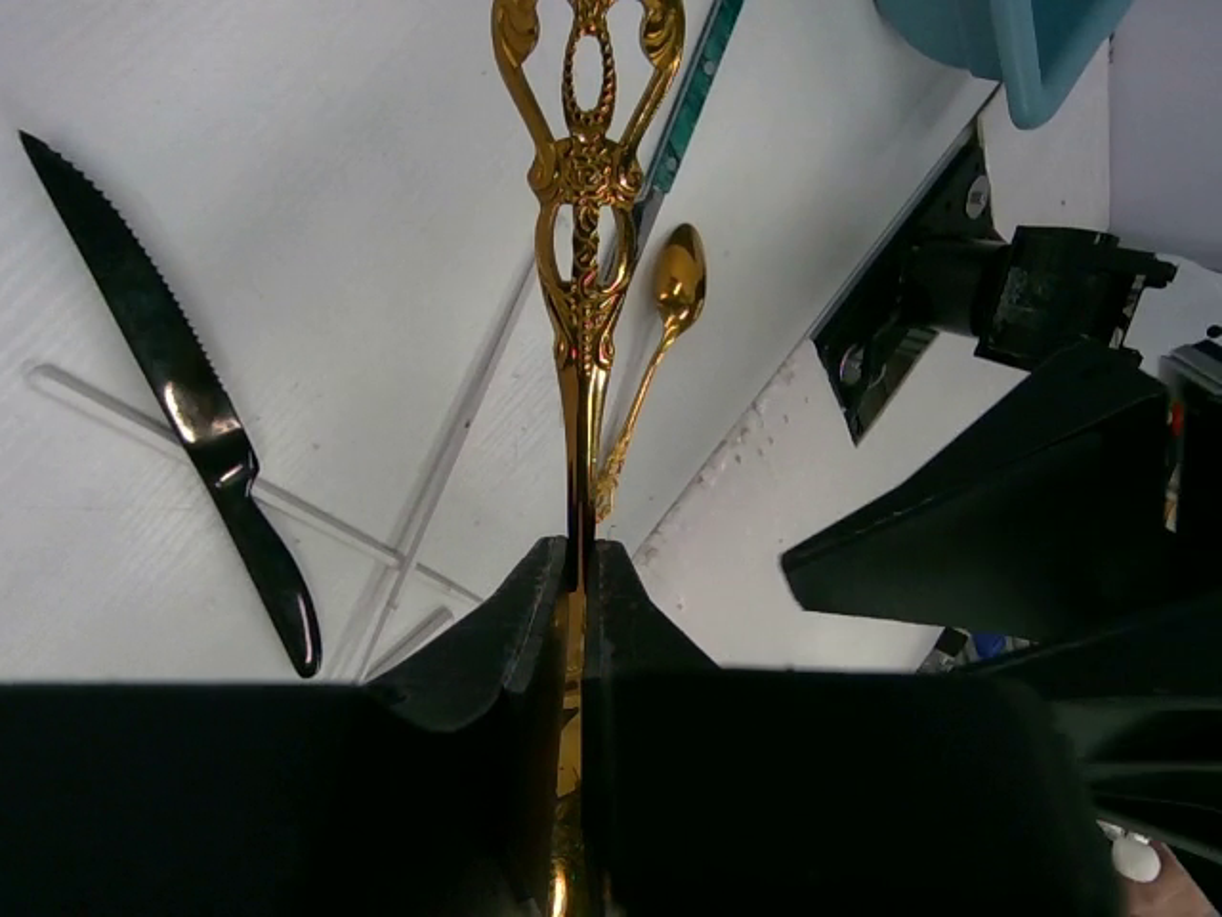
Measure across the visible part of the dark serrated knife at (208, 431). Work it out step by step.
True size ≈ 19.4 cm
Endpoints: (66, 158), (320, 645)
Size in the image = √((320 − 66)² + (645 − 158)²) = 549 px
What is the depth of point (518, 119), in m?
0.293
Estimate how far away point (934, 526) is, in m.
0.141
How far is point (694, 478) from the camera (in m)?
0.445
